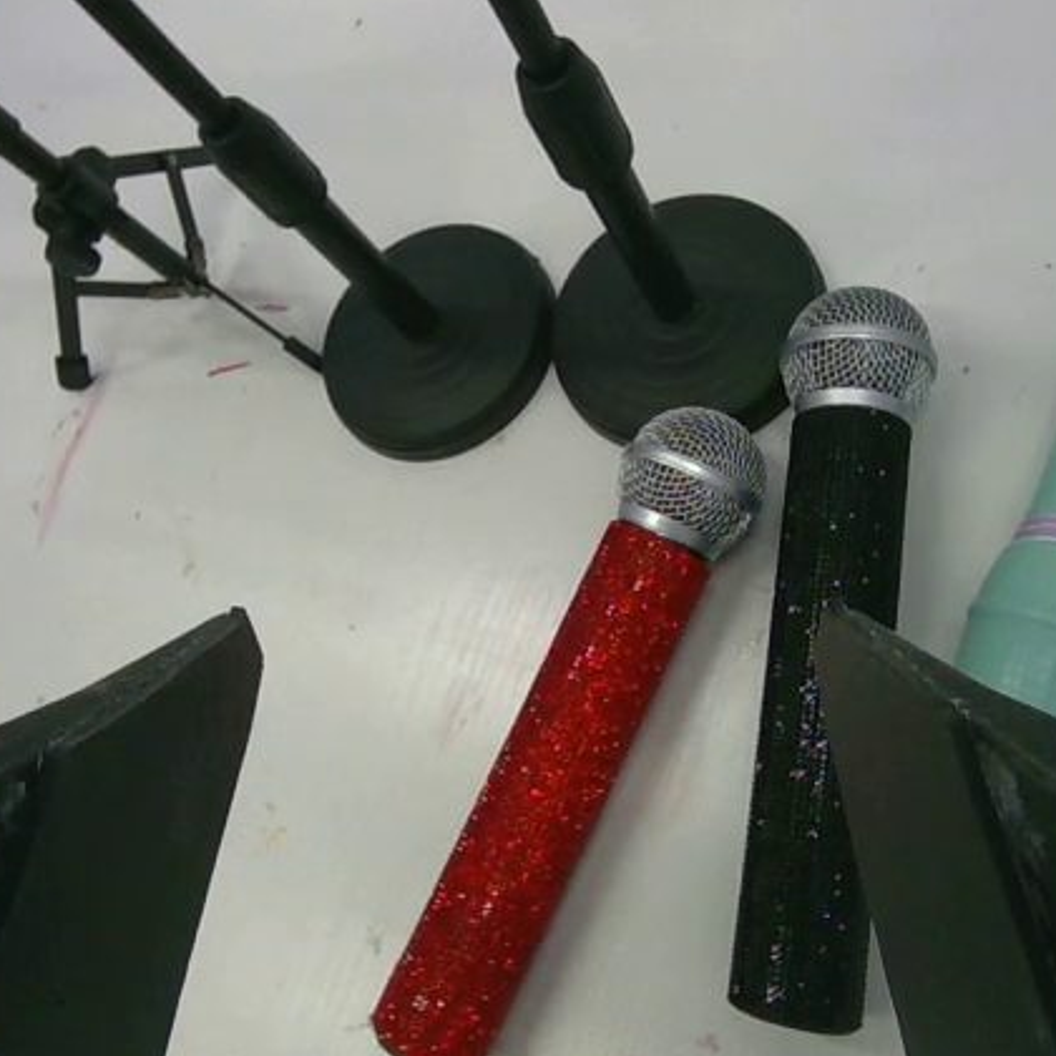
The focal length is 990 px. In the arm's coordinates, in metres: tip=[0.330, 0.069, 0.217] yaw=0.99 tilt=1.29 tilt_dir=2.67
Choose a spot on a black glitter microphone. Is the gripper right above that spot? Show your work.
Black glitter microphone: pixel (856, 360)
Where the gripper would land: (752, 780)
Offset right in the picture ≈ 0.047 m
Offset up in the picture ≈ 0.125 m
Picture right, in the arm's axes = (cos(yaw), sin(yaw)) = (cos(0.99), sin(0.99)) = (0.549, 0.836)
Picture up, in the arm's axes = (-sin(yaw), cos(yaw)) = (-0.836, 0.549)
Move = offset right × picture right + offset up × picture up = 0.047 × (0.549, 0.836) + 0.125 × (-0.836, 0.549) = (-0.079, 0.108) m
Target = tip + move = (0.330, 0.069) + (-0.079, 0.108) = (0.251, 0.177) m
Length of the move = √((-0.079)² + 0.108²) = 0.134 m
Lined up (within 0.02 m)? 0.134 ≥ 0.02, so no
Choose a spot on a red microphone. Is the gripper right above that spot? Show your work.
Red microphone: pixel (695, 468)
Where the gripper would land: (752, 780)
Offset right in the picture ≈ -0.008 m
Offset up in the picture ≈ 0.096 m
Picture right, in the arm's axes = (cos(yaw), sin(yaw)) = (cos(0.99), sin(0.99)) = (0.549, 0.836)
Picture up, in the arm's axes = (-sin(yaw), cos(yaw)) = (-0.836, 0.549)
Move = offset right × picture right + offset up × picture up = -0.008 × (0.549, 0.836) + 0.096 × (-0.836, 0.549) = (-0.085, 0.046) m
Target = tip + move = (0.330, 0.069) + (-0.085, 0.046) = (0.245, 0.115) m
Length of the move = √((-0.085)² + 0.046²) = 0.097 m
Lined up (within 0.02 m)? 0.097 ≥ 0.02, so no
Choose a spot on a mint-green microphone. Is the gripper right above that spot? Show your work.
Mint-green microphone: pixel (1052, 624)
Where the gripper would land: (752, 780)
Offset right in the picture ≈ 0.089 m
Offset up in the picture ≈ 0.036 m
Picture right, in the arm's axes = (cos(yaw), sin(yaw)) = (cos(0.99), sin(0.99)) = (0.549, 0.836)
Picture up, in the arm's axes = (-sin(yaw), cos(yaw)) = (-0.836, 0.549)
Move = offset right × picture right + offset up × picture up = 0.089 × (0.549, 0.836) + 0.036 × (-0.836, 0.549) = (0.019, 0.094) m
Target = tip + move = (0.330, 0.069) + (0.019, 0.094) = (0.349, 0.163) m
Length of the move = √(0.019² + 0.094²) = 0.096 m
Lined up (within 0.02 m)? 0.096 ≥ 0.02, so no
